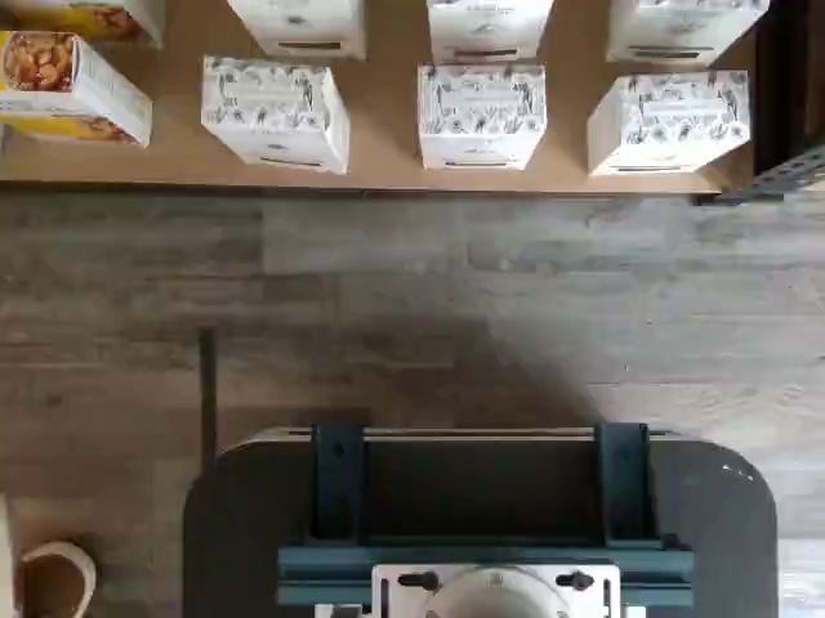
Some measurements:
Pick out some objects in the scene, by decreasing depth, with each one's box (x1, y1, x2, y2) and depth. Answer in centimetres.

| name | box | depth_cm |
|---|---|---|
| white patterned box | [428, 0, 553, 63] | 84.0 |
| white patterned box | [607, 0, 770, 66] | 82.2 |
| white patterned box | [201, 57, 351, 174] | 75.3 |
| white patterned box | [418, 64, 547, 170] | 75.0 |
| white patterned box | [588, 71, 752, 175] | 74.6 |
| yellow food box | [0, 31, 152, 145] | 74.4 |

